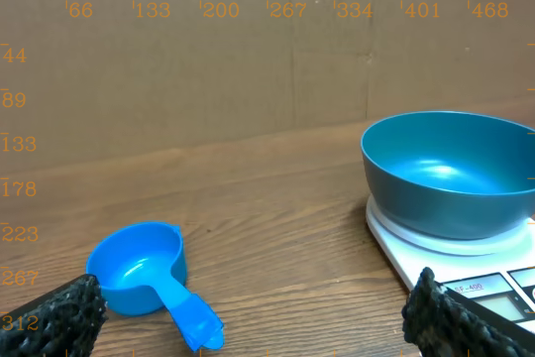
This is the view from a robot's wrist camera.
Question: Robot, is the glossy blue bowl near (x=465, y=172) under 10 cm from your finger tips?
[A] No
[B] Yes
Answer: [A]

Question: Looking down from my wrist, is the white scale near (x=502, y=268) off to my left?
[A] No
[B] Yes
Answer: [A]

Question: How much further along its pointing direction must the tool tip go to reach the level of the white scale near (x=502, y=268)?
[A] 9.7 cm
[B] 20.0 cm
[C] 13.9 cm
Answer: [C]

